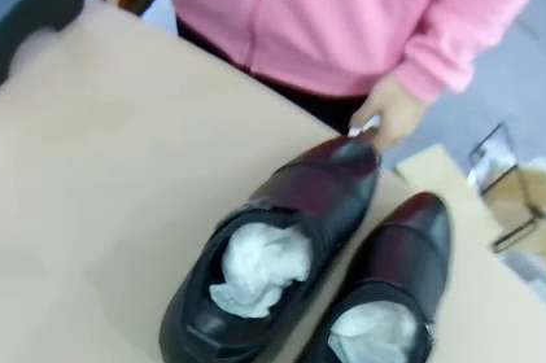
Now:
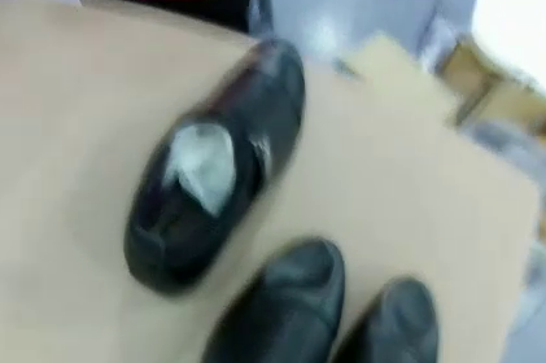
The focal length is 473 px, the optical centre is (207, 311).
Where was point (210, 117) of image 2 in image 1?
[391, 292]
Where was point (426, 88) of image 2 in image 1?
[472, 209]
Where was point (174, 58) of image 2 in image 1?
hidden
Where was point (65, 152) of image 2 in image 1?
[186, 259]
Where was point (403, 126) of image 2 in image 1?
[514, 304]
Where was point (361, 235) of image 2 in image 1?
out of view
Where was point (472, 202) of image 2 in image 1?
out of view
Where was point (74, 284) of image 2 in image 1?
out of view
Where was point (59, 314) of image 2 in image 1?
out of view
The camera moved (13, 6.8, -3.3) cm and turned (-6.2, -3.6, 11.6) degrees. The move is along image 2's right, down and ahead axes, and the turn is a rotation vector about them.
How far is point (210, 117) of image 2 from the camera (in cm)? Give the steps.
Match in image 1: (391, 292)
Lens distortion: too large to triangulate
Estimated depth ≈ 31.8 cm
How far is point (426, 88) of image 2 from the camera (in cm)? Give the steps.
Match in image 1: (472, 209)
Lens distortion: too large to triangulate
Estimated depth ≈ 115.8 cm
